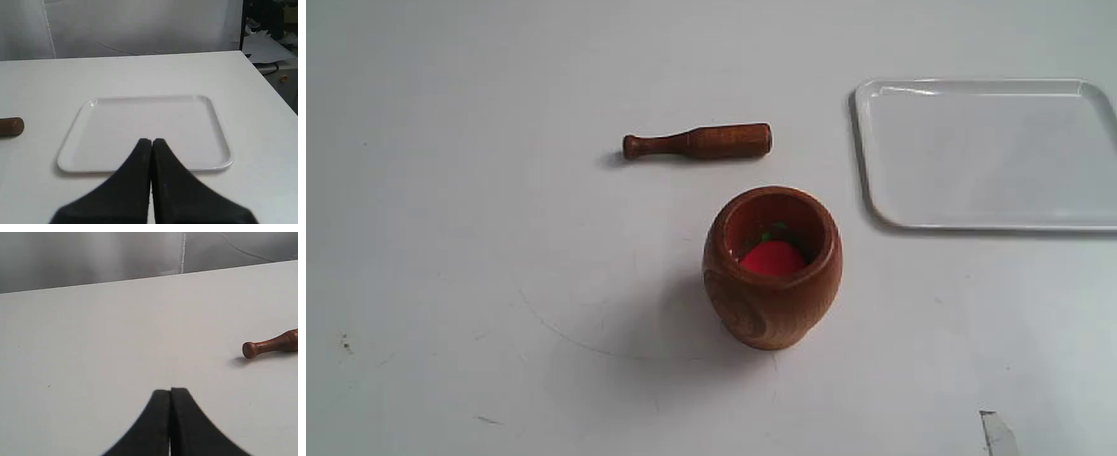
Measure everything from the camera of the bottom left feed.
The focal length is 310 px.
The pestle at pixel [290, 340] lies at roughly 0.397 m from the camera.
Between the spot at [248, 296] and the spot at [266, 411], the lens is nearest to the spot at [266, 411].
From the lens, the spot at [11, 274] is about 0.696 m away.
